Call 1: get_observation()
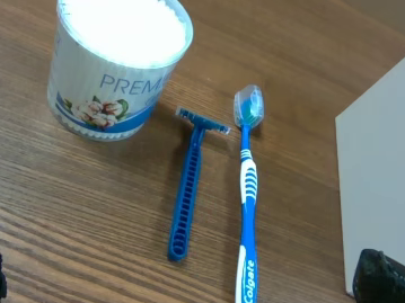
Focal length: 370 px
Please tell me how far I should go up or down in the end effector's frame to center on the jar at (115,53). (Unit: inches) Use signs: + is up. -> +1
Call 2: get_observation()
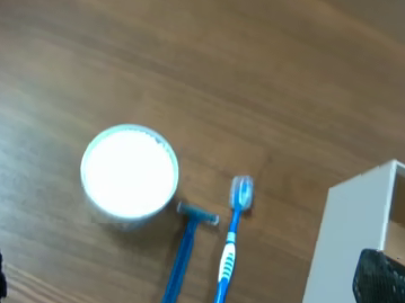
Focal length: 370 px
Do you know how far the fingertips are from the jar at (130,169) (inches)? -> 8
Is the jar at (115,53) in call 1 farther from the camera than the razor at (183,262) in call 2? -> No.
